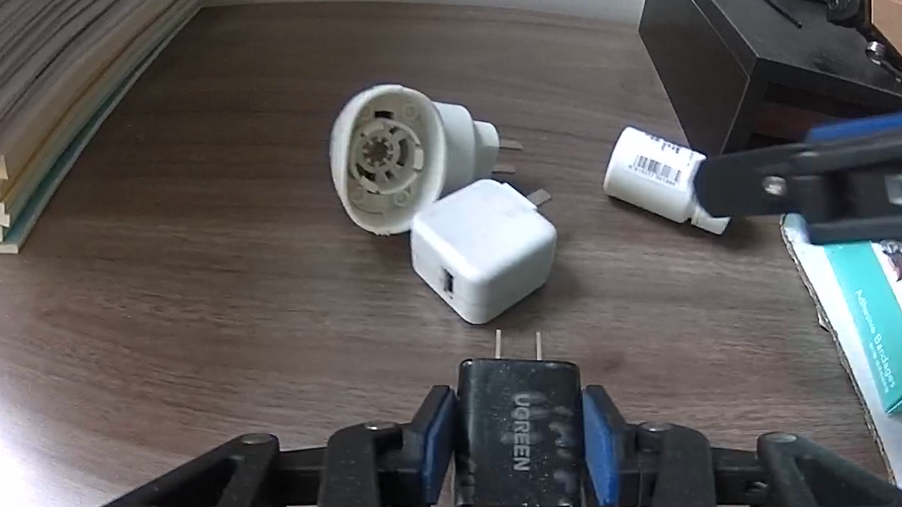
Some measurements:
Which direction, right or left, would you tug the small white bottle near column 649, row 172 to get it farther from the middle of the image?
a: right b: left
a
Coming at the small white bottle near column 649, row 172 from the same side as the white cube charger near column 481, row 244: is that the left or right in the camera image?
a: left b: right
a
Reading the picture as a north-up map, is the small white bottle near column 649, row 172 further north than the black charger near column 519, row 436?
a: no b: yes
b
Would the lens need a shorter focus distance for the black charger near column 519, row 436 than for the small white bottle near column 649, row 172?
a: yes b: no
a
